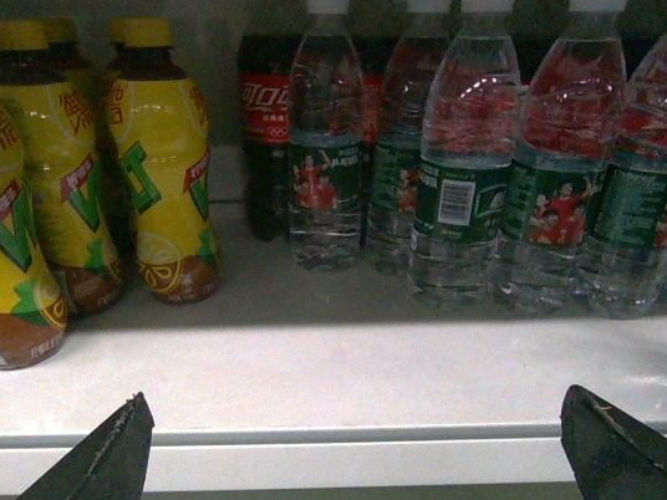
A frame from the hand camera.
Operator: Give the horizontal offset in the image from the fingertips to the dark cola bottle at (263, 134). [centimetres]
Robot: Left: 5.0 centimetres.
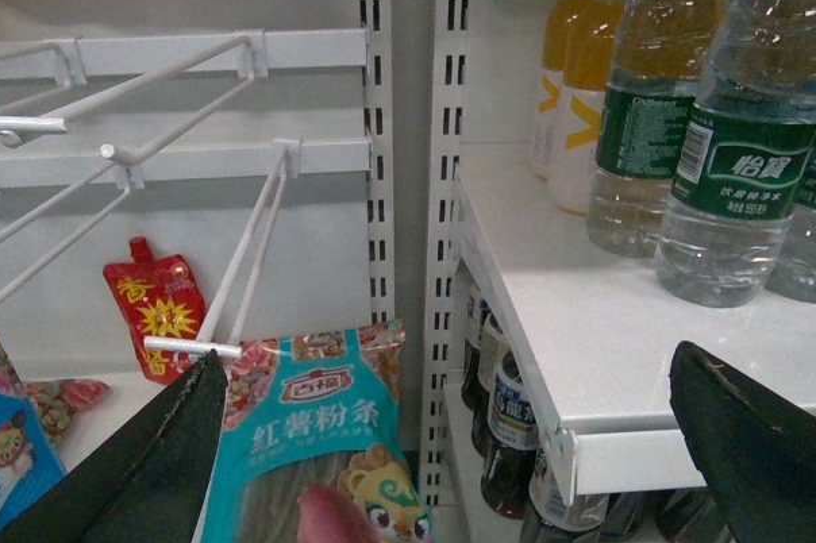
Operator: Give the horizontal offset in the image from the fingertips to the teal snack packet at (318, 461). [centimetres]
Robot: Left: 7.7 centimetres.
